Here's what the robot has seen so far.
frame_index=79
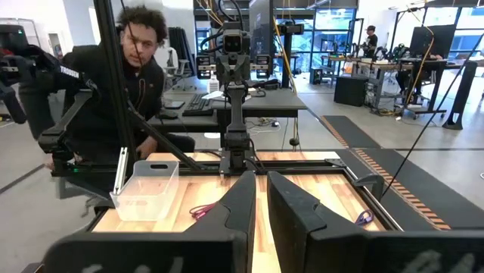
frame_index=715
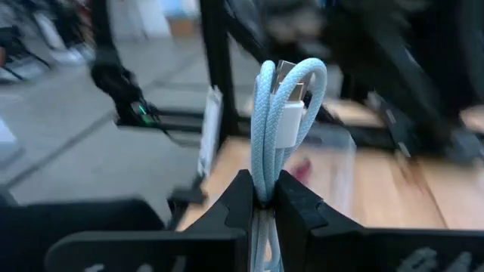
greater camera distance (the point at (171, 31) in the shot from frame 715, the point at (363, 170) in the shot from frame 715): the point at (171, 31) in the shot from frame 715
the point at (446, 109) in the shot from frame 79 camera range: 4.24m
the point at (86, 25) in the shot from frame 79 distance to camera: 4.56m
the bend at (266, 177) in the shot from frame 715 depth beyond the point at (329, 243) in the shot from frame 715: 0.04m
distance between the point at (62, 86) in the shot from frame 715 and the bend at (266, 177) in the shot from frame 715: 4.03m
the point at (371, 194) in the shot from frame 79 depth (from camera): 0.71m
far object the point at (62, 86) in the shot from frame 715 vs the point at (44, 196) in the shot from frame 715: the point at (62, 86) in the shot from frame 715
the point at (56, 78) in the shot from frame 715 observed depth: 3.58m
